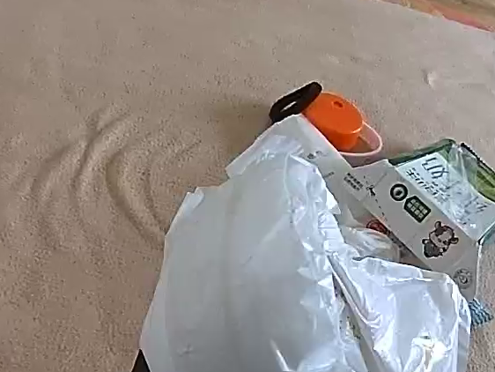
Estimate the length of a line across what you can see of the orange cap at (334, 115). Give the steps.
Real size ≈ 4.2 cm
Edge pixels: (316, 97), (358, 139)
Size in pixels = √((358 - 316)² + (139 - 97)²) = 59 px
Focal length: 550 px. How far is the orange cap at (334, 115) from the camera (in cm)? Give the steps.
Depth = focal length × real size / size in pixels = 550 × 4.2 / 59 = 39.2 cm
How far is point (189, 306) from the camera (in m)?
0.094
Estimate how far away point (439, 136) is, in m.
0.422
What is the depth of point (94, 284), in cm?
26.4
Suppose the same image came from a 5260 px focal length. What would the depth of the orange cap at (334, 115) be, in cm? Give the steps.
Depth = focal length × real size / size in pixels = 5260 × 4.2 / 59 = 374.4 cm
